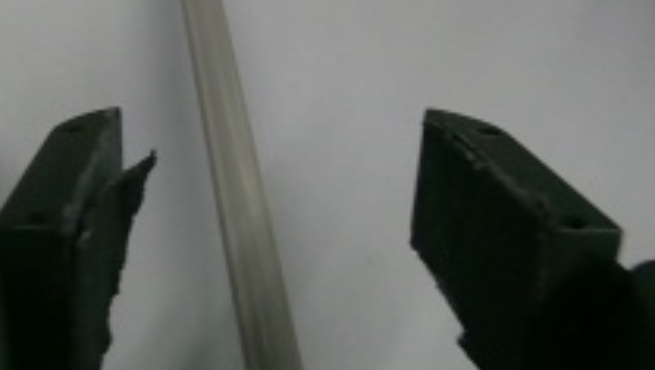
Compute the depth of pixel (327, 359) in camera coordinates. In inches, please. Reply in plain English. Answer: Looking through the camera, pixel (327, 359) is about 6.3 inches away.
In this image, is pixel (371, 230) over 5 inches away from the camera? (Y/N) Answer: Y
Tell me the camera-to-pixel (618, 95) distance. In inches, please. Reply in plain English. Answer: The distance between the lens and pixel (618, 95) is 8.5 inches.
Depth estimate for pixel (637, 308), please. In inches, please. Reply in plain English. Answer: Pixel (637, 308) appears at a camera distance of 2.9 inches.
